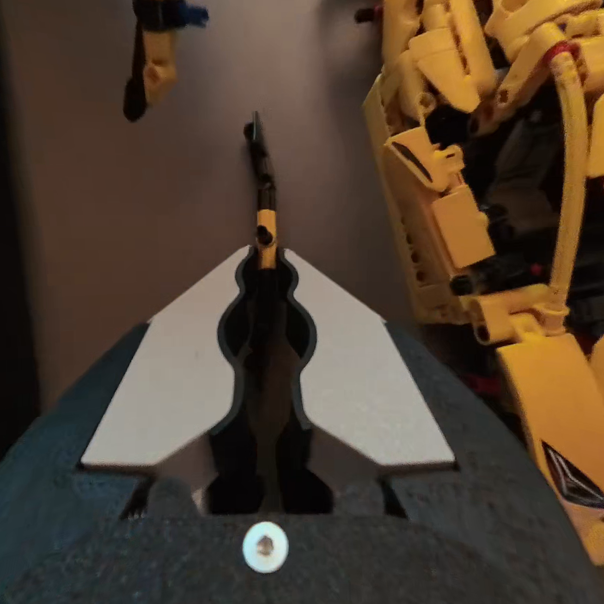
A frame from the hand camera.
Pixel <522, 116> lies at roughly 0.130 m from the camera.
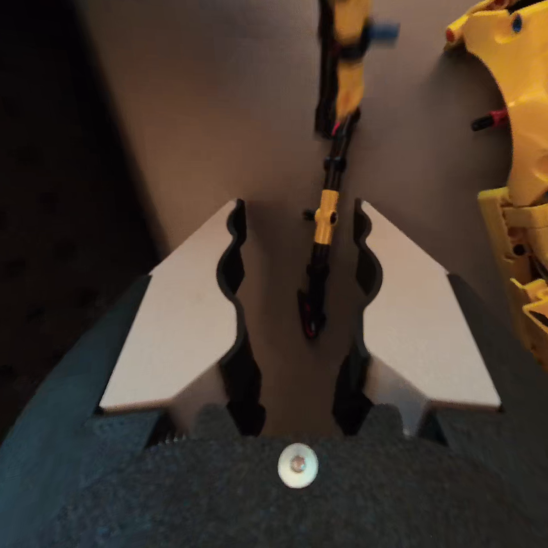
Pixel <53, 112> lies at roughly 0.144 m from the camera.
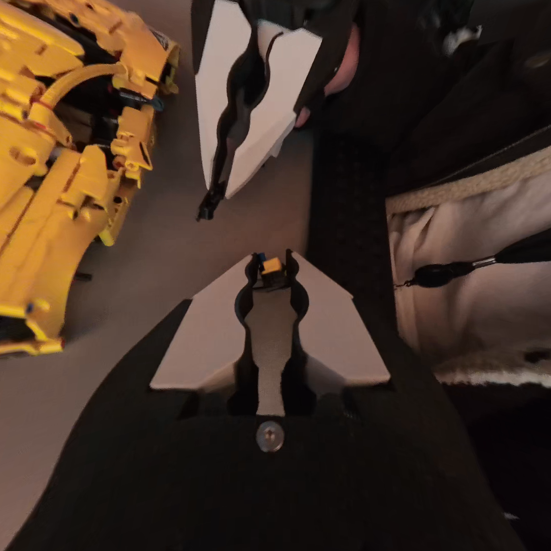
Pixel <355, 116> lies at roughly 0.256 m from the camera.
